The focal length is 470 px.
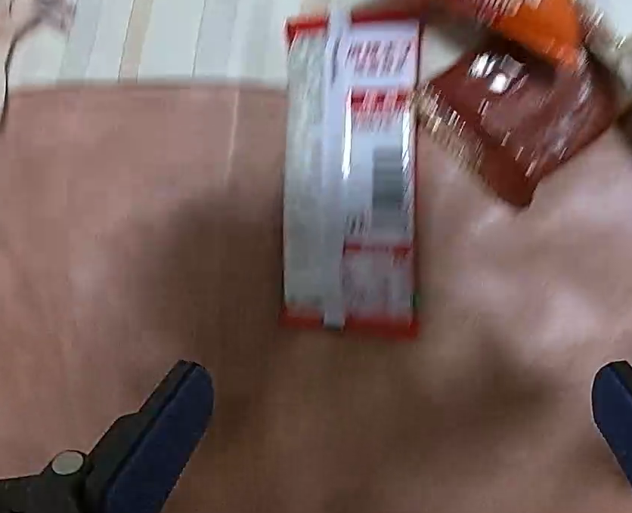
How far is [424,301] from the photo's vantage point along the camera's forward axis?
0.187 meters

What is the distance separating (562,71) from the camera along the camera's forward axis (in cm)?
15.2

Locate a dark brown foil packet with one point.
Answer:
(518, 115)

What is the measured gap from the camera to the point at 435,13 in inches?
6.83

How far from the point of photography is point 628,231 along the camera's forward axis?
0.164m

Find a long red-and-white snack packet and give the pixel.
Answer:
[351,168]

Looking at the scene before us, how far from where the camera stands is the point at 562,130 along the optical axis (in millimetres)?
156

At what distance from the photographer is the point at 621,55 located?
14.0 cm

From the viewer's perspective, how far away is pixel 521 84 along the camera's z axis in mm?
158

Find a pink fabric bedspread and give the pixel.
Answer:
(170, 244)
